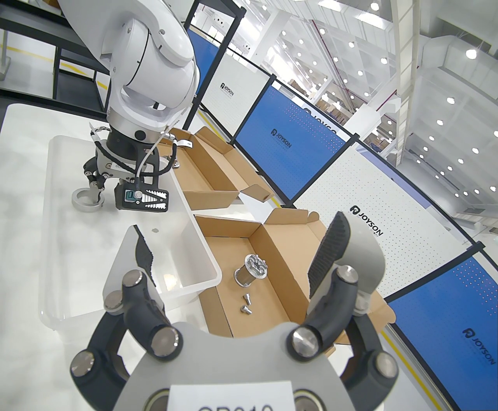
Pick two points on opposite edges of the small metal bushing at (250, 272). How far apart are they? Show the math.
Actual size: about 6.7 cm
Endpoints: (241, 286), (261, 259)
Size in pixels = sqrt((261 - 241)^2 + (286 - 259)^2) = 34 px
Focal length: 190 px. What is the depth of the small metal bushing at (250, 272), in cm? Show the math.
Distance = focal length * actual size / size in pixels = 190 * 6.7 / 34 = 37.4 cm
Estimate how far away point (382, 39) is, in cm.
317.0
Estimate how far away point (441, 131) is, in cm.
418.9
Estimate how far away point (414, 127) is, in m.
4.886
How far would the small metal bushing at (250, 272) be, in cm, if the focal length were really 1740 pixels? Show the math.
Distance = focal length * actual size / size in pixels = 1740 * 6.7 / 34 = 342.9 cm
